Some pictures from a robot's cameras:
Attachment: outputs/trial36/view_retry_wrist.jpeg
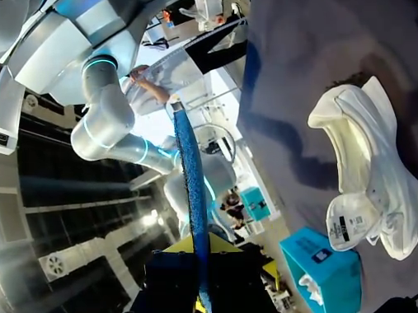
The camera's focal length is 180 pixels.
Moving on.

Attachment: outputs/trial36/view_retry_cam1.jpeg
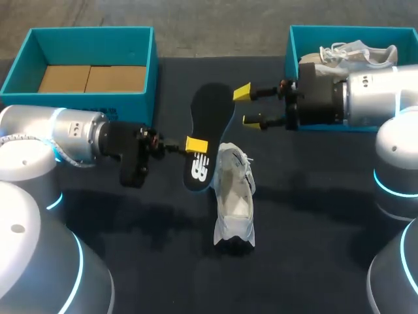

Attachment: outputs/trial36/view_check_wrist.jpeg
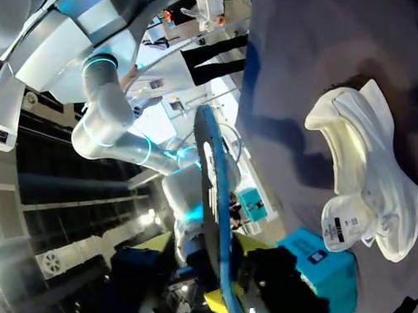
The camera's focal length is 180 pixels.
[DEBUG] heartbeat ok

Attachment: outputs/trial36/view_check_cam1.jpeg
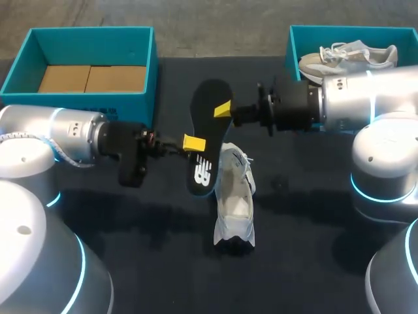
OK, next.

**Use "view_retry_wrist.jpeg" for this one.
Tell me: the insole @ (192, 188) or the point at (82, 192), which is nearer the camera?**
It's the insole @ (192, 188).

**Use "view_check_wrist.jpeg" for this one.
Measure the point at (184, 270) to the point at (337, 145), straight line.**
That's roughly 10.8 inches.

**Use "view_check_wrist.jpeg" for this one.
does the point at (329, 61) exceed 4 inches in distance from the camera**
Yes.

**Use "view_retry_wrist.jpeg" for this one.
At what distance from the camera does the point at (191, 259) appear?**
That's 3.0 inches.

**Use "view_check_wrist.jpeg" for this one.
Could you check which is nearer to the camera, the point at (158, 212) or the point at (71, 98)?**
The point at (71, 98), by the look of it.

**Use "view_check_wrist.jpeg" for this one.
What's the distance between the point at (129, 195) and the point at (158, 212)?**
52.6 inches or so.

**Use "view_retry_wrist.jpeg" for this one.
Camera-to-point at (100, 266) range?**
Roughly 139.0 inches.

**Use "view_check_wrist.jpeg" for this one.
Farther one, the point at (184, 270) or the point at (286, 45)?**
Probably the point at (286, 45).

